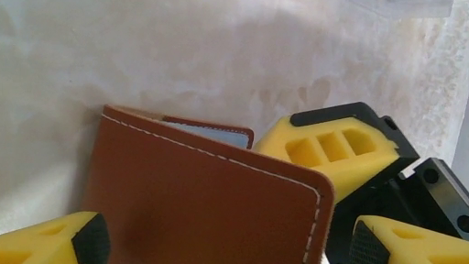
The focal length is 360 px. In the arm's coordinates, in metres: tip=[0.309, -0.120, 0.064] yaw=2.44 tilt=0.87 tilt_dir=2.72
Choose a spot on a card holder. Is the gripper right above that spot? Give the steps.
Card holder: at (218, 225)
Going straight down, the gripper lands at: (117, 173)
Offset right in the picture ≈ -0.009 m, ignoring height (the point only appears right of the landing spot because of the viewpoint)
Offset up in the picture ≈ 0.009 m, ignoring height (the point only appears below the landing spot because of the viewpoint)
Picture right, in the arm's axes = (cos(yaw), sin(yaw)) = (cos(2.44), sin(2.44)) = (-0.764, 0.645)
Picture up, in the arm's axes = (-sin(yaw), cos(yaw)) = (-0.645, -0.764)
Move = offset right × picture right + offset up × picture up = -0.009 × (-0.764, 0.645) + 0.009 × (-0.645, -0.764) = (0.001, -0.013) m
Goal = tip + move = (0.309, -0.120) + (0.001, -0.013) = (0.310, -0.133) m
Distance to move = √(0.001² + (-0.013)²) = 0.013 m
Lined up (within 0.02 m)? 0.013 < 0.02, so yes
